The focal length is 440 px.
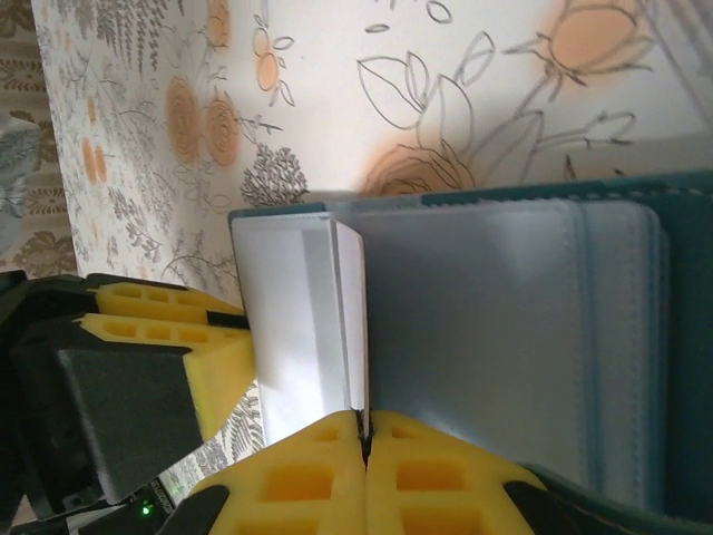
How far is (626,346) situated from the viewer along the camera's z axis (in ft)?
0.234

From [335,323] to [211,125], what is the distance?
110mm

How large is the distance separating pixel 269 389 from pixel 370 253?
0.273 ft

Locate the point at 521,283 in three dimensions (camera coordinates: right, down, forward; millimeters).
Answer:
(31, 3, 83)

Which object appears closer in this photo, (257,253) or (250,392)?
(257,253)

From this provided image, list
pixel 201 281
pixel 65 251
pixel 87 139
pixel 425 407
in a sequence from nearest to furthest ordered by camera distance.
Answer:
1. pixel 425 407
2. pixel 201 281
3. pixel 87 139
4. pixel 65 251

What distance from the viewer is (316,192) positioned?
0.138m

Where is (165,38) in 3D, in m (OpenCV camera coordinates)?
(-0.091, -0.107, 0.201)

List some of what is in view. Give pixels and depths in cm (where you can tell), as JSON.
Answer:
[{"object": "white card", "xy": [296, 323], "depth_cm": 14.3}, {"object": "clear sleeve", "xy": [479, 334]}]

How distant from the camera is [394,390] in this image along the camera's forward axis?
4.54 inches

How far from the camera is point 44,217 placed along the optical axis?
20.86 inches

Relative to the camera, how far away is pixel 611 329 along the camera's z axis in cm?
7.3

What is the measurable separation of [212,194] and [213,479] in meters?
0.153

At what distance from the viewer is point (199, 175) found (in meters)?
0.202

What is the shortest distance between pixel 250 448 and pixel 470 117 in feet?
0.642

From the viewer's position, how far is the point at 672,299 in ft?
0.226

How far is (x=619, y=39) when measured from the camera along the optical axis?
0.070 m

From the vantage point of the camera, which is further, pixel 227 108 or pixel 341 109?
pixel 227 108
